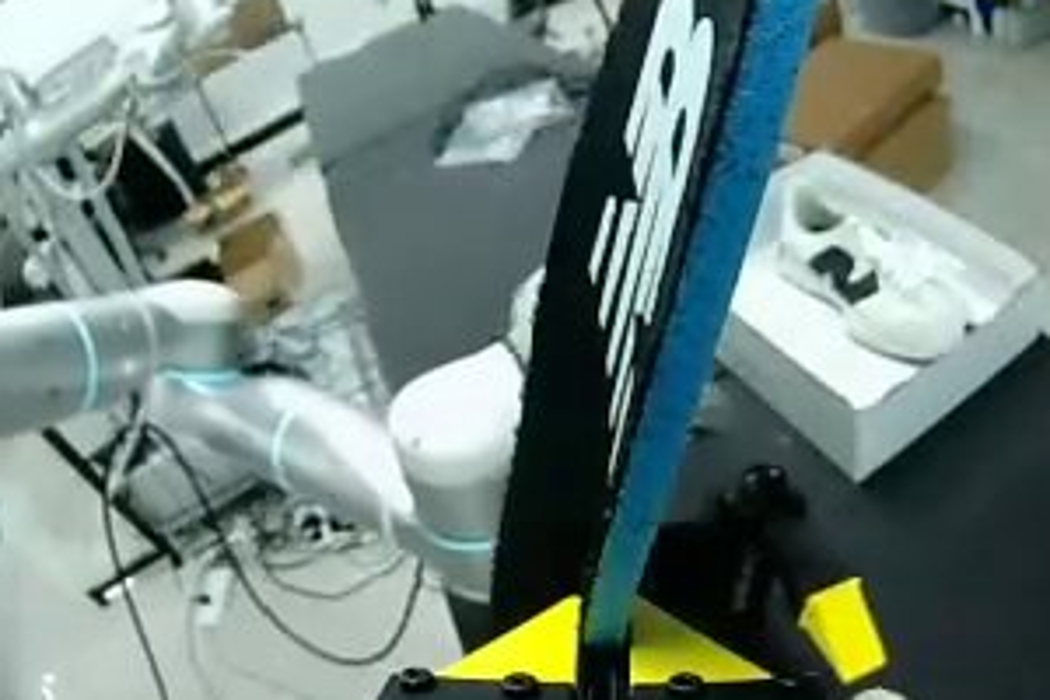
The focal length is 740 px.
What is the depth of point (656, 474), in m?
0.090
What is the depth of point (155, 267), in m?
3.525
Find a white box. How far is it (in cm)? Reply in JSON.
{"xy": [848, 414], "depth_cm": 63.3}
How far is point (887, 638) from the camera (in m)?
0.554
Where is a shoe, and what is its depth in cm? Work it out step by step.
Pixel: (887, 281)
Edge pixels: (848, 324), (892, 236)
Span in pixels = sqrt((892 - 848)^2 + (324 - 236)^2) = 98 px
Physical span ≈ 11.1 cm
Depth = focal length * physical span / span in pixels = 740 * 11.1 / 98 = 83.8 cm
